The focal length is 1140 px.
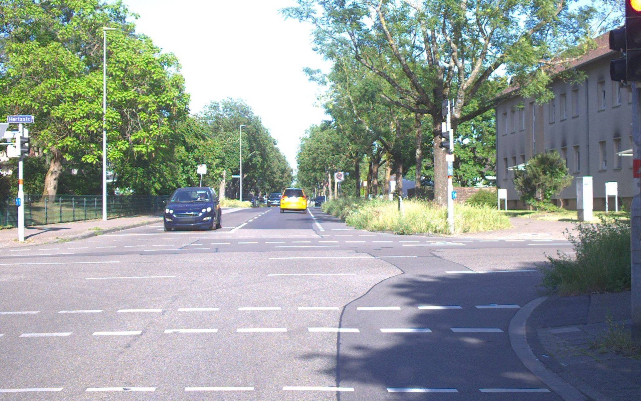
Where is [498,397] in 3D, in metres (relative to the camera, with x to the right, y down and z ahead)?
(1.29, 1.43, 8.19)

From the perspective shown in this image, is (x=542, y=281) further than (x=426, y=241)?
No

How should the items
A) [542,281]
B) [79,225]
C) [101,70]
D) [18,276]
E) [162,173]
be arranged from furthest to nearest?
1. [162,173]
2. [101,70]
3. [79,225]
4. [18,276]
5. [542,281]

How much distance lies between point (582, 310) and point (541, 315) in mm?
454

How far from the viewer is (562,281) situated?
14.7 meters

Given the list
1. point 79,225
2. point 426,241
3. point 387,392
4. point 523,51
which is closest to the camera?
point 387,392

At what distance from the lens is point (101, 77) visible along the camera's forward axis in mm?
51460

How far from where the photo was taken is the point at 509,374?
9163 millimetres

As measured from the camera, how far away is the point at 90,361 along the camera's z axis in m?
9.62

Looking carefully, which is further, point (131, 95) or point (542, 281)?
point (131, 95)

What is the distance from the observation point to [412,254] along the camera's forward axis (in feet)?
76.7

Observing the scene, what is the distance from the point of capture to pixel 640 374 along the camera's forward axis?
8861 millimetres

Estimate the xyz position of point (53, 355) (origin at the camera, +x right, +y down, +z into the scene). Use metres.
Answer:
(-2.30, 1.37, 9.96)

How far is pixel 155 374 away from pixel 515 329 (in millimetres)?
4332

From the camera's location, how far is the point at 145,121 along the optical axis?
56.4m

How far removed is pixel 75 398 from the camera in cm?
802

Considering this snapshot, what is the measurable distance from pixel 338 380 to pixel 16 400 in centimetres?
236

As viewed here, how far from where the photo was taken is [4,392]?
27.2 feet

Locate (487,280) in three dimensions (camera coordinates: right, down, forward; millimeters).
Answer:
(2550, 1264, 17245)

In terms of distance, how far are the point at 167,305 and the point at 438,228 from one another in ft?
65.4

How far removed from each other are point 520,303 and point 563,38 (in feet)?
96.3

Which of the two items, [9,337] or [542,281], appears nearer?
[9,337]

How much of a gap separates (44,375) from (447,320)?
4931mm
